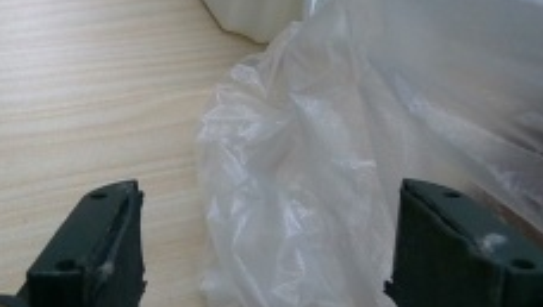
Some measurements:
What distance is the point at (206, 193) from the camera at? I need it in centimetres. The point at (206, 193) sits about 20.4 cm away.
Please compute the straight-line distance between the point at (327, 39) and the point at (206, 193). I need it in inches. They're about 3.0 in apart.
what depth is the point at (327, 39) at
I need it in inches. Close to 7.8 in.
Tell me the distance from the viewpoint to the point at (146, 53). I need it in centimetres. That's 27.9 cm.
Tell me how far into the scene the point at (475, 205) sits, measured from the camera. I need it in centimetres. The point at (475, 205) sits about 8.7 cm away.
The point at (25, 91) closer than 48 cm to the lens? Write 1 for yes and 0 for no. 1
